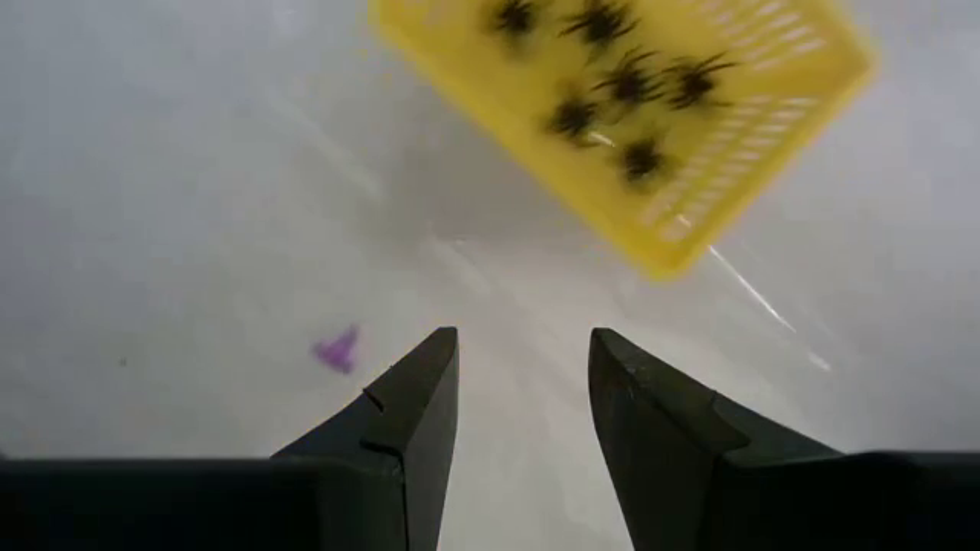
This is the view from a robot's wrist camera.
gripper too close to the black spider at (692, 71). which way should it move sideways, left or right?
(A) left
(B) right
(A) left
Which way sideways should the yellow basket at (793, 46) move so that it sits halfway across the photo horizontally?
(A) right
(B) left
(B) left
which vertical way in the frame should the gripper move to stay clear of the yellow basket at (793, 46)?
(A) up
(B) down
(B) down
